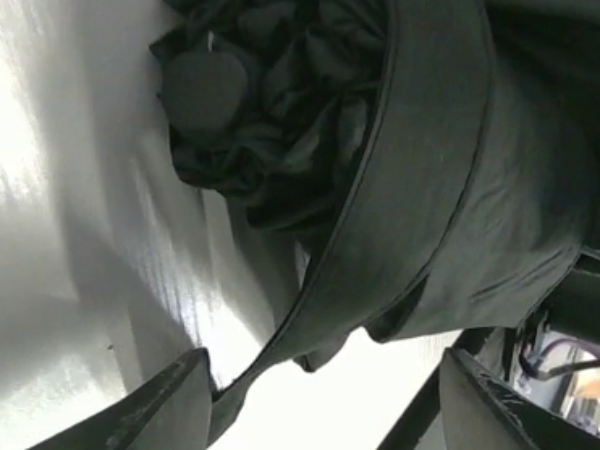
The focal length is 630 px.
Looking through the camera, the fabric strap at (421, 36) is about 0.11 m away.
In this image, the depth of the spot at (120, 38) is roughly 0.13 m.
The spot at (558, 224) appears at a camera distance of 0.15 m.
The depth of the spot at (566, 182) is 0.15 m.
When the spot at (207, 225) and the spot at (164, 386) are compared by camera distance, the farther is the spot at (207, 225).
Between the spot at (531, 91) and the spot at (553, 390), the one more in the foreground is the spot at (531, 91).
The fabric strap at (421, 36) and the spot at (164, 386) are 0.08 m apart.
